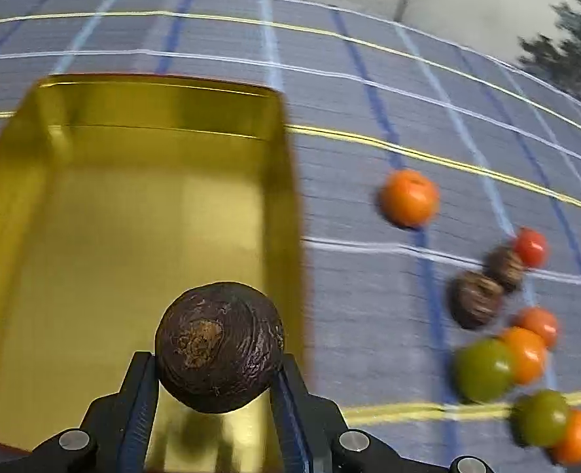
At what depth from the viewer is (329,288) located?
23.9 centimetres

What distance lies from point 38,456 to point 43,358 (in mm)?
137

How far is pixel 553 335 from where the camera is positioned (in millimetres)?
233

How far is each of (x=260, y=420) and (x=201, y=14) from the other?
455mm

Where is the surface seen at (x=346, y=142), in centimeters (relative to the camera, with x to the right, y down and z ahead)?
(4.8, -7.8, 32.9)

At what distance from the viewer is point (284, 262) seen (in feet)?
0.720

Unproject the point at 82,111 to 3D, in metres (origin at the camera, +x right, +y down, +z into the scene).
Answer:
(-0.144, -0.092, 0.249)

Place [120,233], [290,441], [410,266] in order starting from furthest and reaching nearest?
1. [410,266]
2. [120,233]
3. [290,441]

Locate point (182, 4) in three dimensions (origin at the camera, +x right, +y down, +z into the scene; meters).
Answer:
(-0.125, -0.303, 0.446)

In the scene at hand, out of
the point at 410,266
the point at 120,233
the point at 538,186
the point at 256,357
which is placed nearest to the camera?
the point at 256,357

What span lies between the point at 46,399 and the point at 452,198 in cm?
32.5

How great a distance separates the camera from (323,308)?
9.08 inches

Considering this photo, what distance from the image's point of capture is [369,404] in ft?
0.659

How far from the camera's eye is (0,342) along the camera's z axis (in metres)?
0.166

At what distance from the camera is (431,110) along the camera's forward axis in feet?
1.335

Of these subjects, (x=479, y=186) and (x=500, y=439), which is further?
(x=479, y=186)

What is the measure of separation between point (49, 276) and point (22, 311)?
2.7 centimetres

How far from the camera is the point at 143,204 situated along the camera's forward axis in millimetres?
242

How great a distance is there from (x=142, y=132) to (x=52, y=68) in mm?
153

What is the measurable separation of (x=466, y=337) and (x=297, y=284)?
0.136 meters

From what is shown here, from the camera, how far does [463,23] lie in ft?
2.735

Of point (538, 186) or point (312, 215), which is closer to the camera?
point (312, 215)

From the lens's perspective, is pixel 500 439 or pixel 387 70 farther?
pixel 387 70
